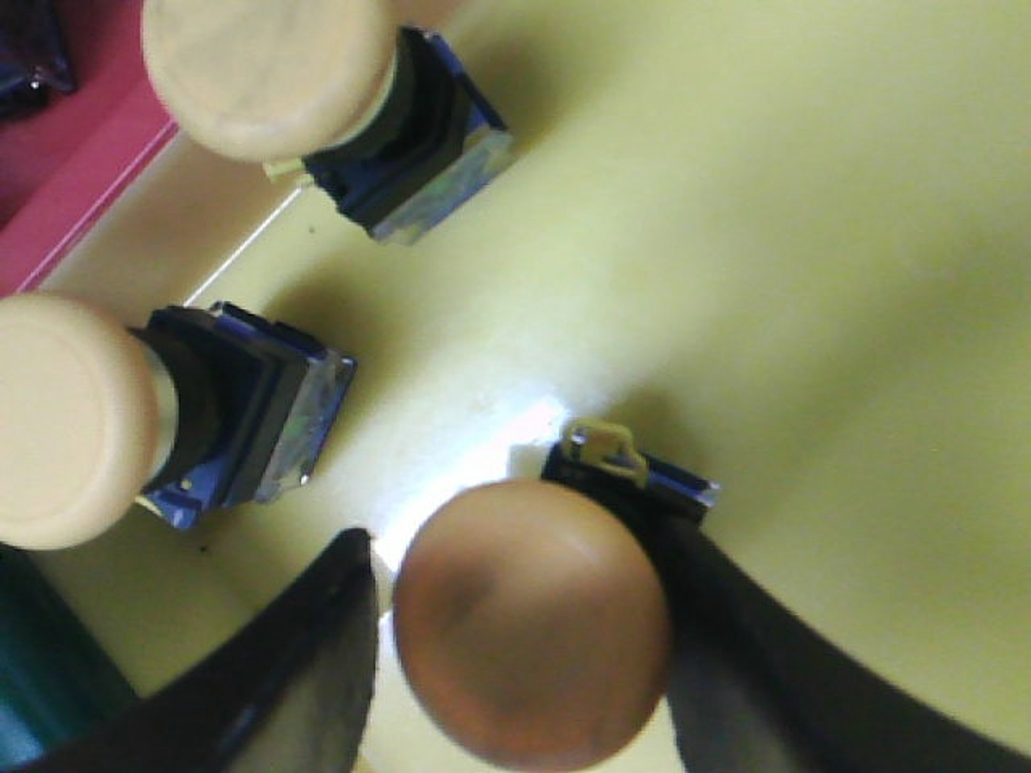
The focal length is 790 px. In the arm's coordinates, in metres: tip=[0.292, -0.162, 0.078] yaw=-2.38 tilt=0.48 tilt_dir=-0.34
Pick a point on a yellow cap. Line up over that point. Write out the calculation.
Yellow cap: at (81, 414)
Where the gripper would land: (530, 585)
Gap right in the image ≈ -0.063 m
Gap up in the image ≈ 0.027 m
Image right, in the arm's axes = (cos(yaw), sin(yaw)) = (cos(-2.38), sin(-2.38)) = (-0.724, -0.690)
Image up, in the arm's axes = (-sin(yaw), cos(yaw)) = (0.690, -0.724)
Move = gap right * image right + gap up * image up = -0.063 * (-0.724, -0.690) + 0.027 * (0.690, -0.724) = (0.064, 0.024) m
Goal = tip + move = (0.292, -0.162) + (0.064, 0.024) = (0.356, -0.138) m
Distance to move = sqrt(0.064^2 + 0.024^2) = 0.068 m
Already lined up (within 0.02 m)? 0.068 >= 0.02, so no
